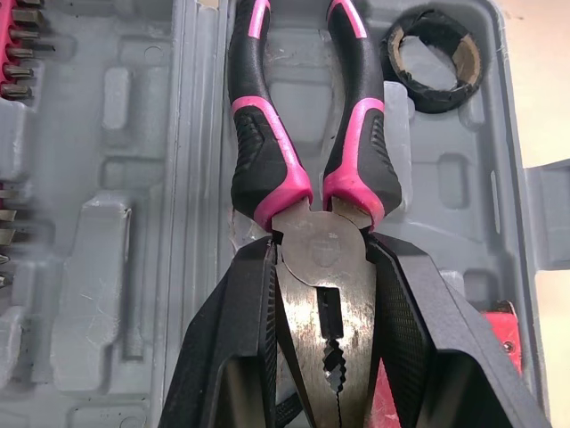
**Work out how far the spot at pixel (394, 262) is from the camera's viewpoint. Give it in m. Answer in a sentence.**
The camera sees the spot at pixel (394, 262) at a depth of 0.074 m.

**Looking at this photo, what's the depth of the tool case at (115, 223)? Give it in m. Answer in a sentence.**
The range from the camera to the tool case at (115, 223) is 0.125 m.

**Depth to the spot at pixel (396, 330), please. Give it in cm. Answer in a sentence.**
Relative to the camera, the spot at pixel (396, 330) sits at a depth of 6.9 cm.

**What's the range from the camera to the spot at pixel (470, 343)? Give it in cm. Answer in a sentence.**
In camera coordinates, the spot at pixel (470, 343) has a depth of 5.7 cm.

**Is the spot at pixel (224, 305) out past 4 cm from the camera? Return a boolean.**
true

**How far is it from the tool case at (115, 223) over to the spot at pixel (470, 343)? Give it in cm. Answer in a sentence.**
The straight-line distance between the tool case at (115, 223) and the spot at pixel (470, 343) is 11.5 cm.

